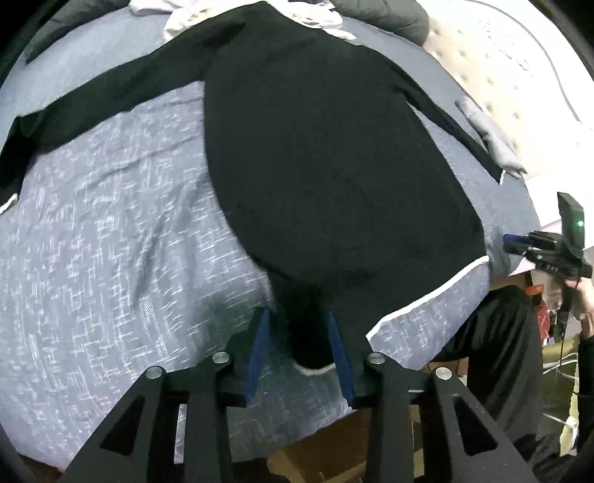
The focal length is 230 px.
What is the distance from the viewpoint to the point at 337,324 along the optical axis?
0.10m

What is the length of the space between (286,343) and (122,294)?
0.14 metres

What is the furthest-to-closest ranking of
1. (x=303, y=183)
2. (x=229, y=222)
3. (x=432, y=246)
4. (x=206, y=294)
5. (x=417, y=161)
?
(x=417, y=161) > (x=432, y=246) > (x=303, y=183) > (x=229, y=222) > (x=206, y=294)

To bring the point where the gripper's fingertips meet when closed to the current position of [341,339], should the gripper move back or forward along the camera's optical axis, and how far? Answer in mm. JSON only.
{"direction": "back", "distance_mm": 42}

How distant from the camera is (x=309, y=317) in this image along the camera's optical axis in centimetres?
17.2

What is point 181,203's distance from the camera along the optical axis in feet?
0.56

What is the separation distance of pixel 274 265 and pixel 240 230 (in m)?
0.04

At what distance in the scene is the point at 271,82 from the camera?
243 mm

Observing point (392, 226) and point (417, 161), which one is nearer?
point (392, 226)

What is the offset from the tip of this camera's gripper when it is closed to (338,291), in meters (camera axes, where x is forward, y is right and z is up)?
(0.056, 0.033, 0.002)

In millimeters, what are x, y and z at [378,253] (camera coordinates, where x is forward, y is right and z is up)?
(216, 79, -1)

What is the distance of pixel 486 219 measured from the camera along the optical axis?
0.36m

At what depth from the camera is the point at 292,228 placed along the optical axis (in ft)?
0.65

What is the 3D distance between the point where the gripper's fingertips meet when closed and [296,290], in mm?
49

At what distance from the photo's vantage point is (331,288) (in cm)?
18.6

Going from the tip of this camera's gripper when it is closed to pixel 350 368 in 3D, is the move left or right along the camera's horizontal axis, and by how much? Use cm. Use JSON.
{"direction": "right", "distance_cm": 1.9}

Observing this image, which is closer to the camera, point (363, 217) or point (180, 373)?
point (180, 373)

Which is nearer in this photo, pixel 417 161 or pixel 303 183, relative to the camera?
pixel 303 183

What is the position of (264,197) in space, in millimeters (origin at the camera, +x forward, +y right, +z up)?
(198, -30, 49)

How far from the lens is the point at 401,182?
0.27m

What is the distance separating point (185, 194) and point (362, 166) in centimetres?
19.6

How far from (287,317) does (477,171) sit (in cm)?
56.4

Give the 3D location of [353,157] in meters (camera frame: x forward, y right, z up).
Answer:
(0.251, 0.067, 0.114)

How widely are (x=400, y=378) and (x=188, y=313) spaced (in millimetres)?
143

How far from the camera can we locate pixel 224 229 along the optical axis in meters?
0.18

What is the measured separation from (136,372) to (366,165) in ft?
1.02

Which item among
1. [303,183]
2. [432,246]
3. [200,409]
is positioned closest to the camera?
[200,409]
